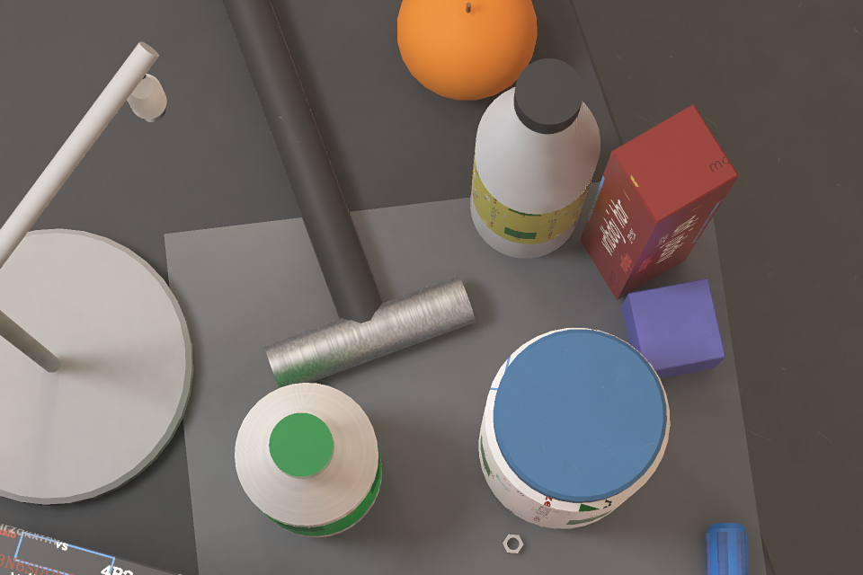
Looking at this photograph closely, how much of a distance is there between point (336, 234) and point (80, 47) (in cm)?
18.4

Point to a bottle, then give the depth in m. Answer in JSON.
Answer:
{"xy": [309, 459], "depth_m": 0.985}

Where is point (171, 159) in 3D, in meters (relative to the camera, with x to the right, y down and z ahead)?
(-0.143, -0.070, 1.157)

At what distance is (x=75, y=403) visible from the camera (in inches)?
44.01

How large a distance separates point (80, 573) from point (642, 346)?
38.5 cm

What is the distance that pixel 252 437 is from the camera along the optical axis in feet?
3.343

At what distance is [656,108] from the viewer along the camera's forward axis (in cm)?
206.4

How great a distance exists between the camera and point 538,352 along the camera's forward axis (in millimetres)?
982

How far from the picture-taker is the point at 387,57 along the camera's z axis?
3.829 ft

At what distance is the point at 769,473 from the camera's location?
2.001m

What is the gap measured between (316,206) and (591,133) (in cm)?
18.8

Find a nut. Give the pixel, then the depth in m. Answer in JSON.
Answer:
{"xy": [515, 537], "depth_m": 1.115}

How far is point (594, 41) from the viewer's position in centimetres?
207.5

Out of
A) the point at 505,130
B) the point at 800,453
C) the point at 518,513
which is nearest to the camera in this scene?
the point at 505,130

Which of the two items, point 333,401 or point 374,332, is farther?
point 374,332

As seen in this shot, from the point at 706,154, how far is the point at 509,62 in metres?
0.191

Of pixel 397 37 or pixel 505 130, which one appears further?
pixel 397 37

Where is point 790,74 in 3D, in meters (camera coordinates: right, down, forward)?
(0.352, -0.209, 2.070)

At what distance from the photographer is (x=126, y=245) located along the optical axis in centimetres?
114.8
